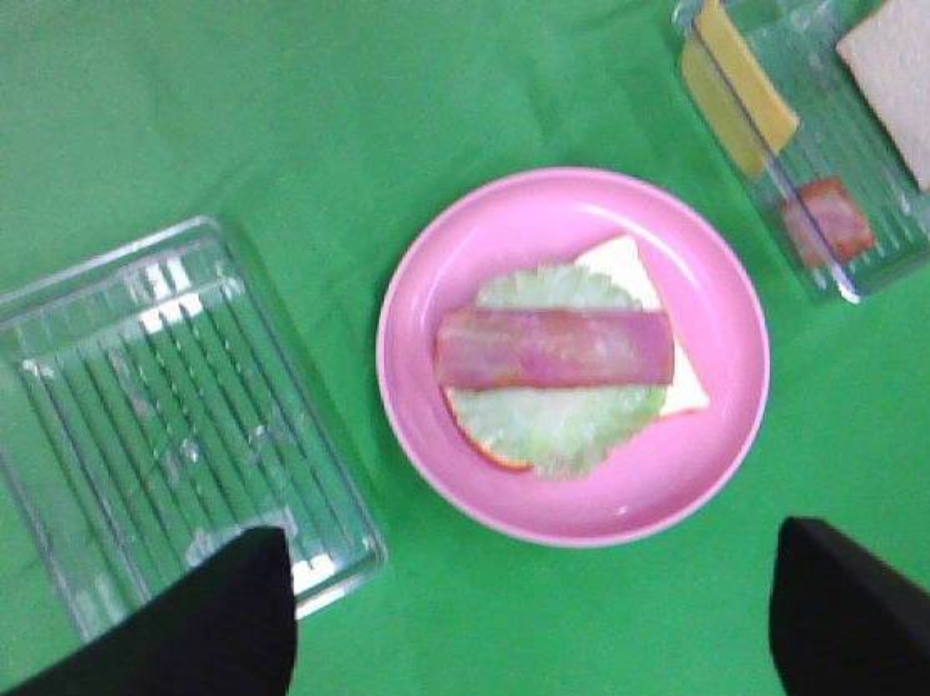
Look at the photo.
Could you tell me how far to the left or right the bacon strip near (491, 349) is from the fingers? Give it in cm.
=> Left by 1.6 cm
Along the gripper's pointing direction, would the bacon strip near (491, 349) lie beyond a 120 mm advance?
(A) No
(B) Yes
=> B
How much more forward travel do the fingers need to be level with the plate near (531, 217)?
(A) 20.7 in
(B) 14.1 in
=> B
